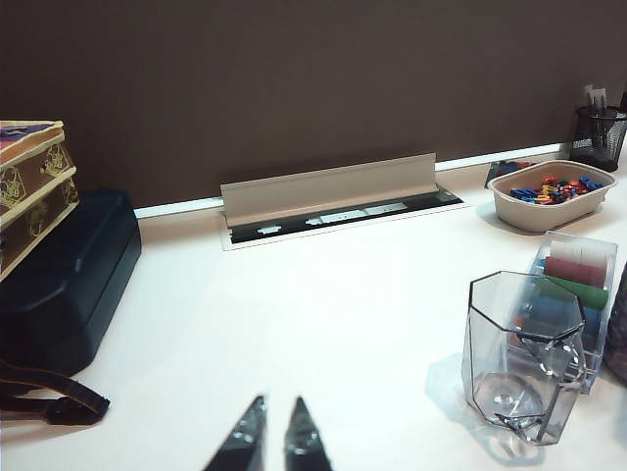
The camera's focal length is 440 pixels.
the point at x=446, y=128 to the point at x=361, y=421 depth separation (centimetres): 43.1
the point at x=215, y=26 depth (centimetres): 61.4
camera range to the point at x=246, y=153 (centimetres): 71.5
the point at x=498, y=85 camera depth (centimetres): 78.3
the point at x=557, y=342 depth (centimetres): 29.3
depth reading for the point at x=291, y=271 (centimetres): 56.5
